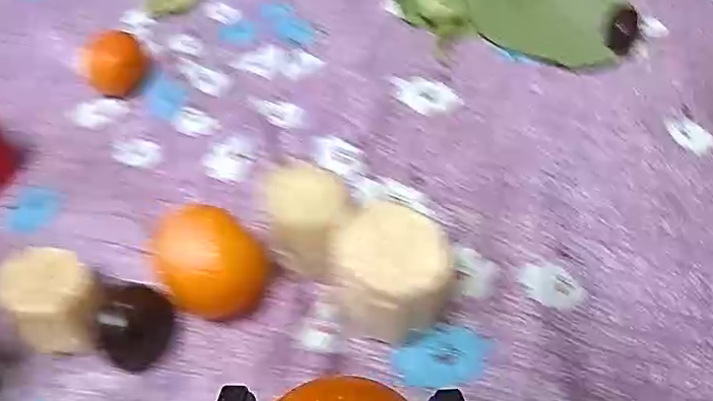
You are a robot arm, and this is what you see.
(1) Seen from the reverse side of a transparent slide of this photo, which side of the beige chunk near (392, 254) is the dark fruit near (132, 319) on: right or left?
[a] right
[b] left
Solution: a
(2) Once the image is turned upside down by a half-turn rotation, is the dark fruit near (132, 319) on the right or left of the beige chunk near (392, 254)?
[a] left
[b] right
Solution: b
